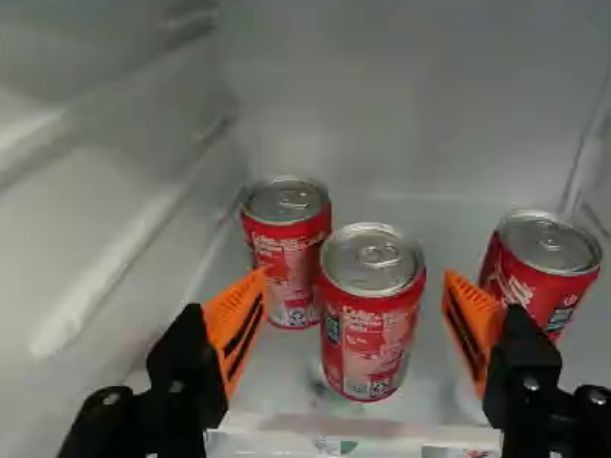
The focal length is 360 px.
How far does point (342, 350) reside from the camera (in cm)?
20.1

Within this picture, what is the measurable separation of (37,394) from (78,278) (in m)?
0.06

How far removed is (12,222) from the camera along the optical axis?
17.4 centimetres

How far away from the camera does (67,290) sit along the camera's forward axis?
207 mm

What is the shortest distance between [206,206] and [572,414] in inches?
11.99

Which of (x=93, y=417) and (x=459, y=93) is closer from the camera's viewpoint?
(x=93, y=417)

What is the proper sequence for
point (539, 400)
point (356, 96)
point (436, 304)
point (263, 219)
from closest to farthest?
1. point (539, 400)
2. point (263, 219)
3. point (436, 304)
4. point (356, 96)

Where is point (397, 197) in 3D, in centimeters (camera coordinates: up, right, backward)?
(3.6, 10.9, -41.6)

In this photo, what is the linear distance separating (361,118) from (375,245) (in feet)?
0.72

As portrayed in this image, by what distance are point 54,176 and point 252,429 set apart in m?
0.18

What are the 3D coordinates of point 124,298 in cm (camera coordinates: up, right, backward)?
(-4.3, -11.1, -24.6)

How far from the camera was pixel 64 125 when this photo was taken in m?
0.19

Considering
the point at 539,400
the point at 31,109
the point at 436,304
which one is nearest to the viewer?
the point at 539,400

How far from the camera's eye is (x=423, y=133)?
14.46 inches

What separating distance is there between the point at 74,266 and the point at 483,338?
20.4cm

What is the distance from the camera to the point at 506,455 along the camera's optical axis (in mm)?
93

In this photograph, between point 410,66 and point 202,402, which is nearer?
point 202,402

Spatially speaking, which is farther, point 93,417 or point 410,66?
point 410,66

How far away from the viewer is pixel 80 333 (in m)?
0.21

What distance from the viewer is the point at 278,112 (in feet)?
1.26

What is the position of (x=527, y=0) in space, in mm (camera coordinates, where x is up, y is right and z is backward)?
(196, 189, -280)

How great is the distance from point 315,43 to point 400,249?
0.24 m

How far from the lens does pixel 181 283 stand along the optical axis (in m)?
0.31
